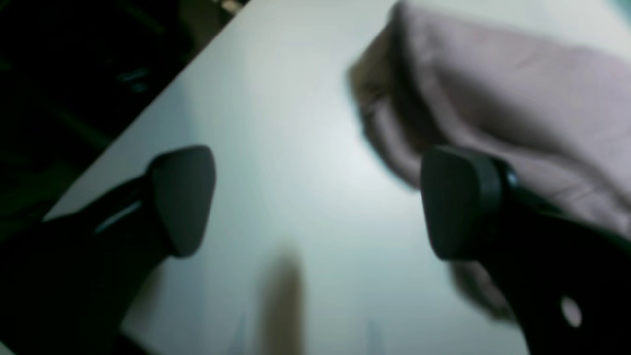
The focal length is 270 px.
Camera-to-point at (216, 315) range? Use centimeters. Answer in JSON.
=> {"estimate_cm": 21.2}
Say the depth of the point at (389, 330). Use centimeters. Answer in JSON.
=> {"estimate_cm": 22.3}
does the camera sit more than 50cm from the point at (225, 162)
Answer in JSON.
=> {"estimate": false}
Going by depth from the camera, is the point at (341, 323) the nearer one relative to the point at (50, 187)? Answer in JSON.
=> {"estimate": true}
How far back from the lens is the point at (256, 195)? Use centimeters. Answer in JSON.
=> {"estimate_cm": 23.5}
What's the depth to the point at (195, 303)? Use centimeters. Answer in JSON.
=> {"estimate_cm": 21.2}
